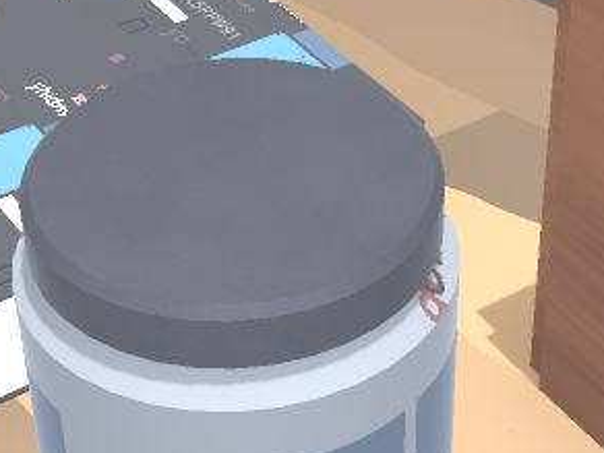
Prompt: Give the 3D distance separating point 514,263 and the jar @ 243,367. Answer in inches.
Response: About 8.8 inches.

Prompt: Tell me if the jar @ 243,367 is nearer to the camera than 5 inches. Reply YES or NO.
Response: NO.

Prompt: Find the distance between point 460,410 and the camera. Answer in inches.
Response: About 18.3 inches.

Prompt: What's the as-the-crow-flies distance from point 267,319 to point 267,267 (inches)?
Response: About 0.4 inches.

Prompt: please estimate depth for point 267,319
Answer in inches.
Response: About 11.6 inches.

Prompt: Which has more distance from the camera: point 514,263 or point 528,40?
Response: Point 528,40.

Prompt: Please report the distance between the lens and point 267,267. Answer in inches.
Response: About 11.9 inches.

Prompt: Where along the depth axis is point 135,38, counting from the camera (inches)?
Response: About 21.5 inches.

